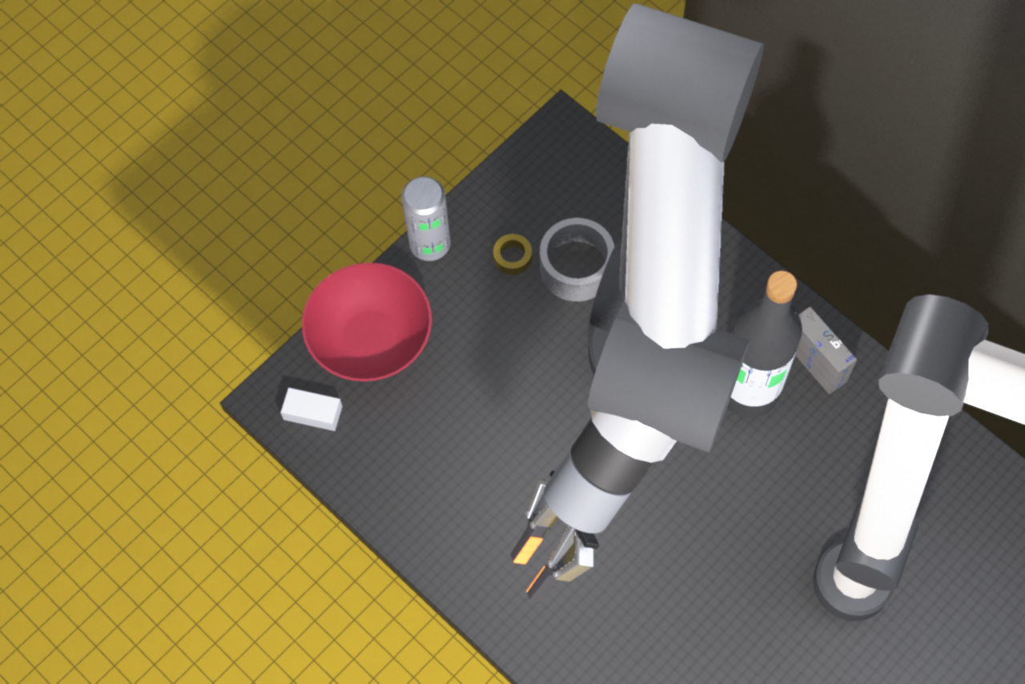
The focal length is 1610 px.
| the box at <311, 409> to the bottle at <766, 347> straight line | 0.56 metres. |
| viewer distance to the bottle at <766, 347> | 1.79 metres. |
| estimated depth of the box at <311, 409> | 1.96 metres. |
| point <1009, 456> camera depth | 1.95 metres. |
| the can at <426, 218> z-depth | 1.96 metres. |
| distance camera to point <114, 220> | 2.85 metres. |
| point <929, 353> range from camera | 1.28 metres. |
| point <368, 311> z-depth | 2.04 metres. |
